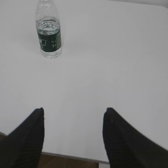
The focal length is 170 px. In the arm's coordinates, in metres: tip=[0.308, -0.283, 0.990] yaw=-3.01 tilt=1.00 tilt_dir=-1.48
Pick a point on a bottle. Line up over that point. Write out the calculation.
Bottle: pixel (48, 33)
Where the gripper would land: (63, 161)
Gap right in the picture ≈ -0.042 m
Gap up in the picture ≈ 0.264 m
Picture right, in the arm's axes = (cos(yaw), sin(yaw)) = (cos(-3.01), sin(-3.01)) = (-0.991, -0.131)
Picture up, in the arm's axes = (-sin(yaw), cos(yaw)) = (0.131, -0.991)
Move = gap right × picture right + gap up × picture up = -0.042 × (-0.991, -0.131) + 0.264 × (0.131, -0.991) = (0.076, -0.256) m
Target = tip + move = (0.308, -0.283) + (0.076, -0.256) = (0.384, -0.539) m
Distance to move = √(0.076² + (-0.256)²) = 0.267 m
Lined up to begin with (within 0.02 m)? 0.267 ≥ 0.02, so no
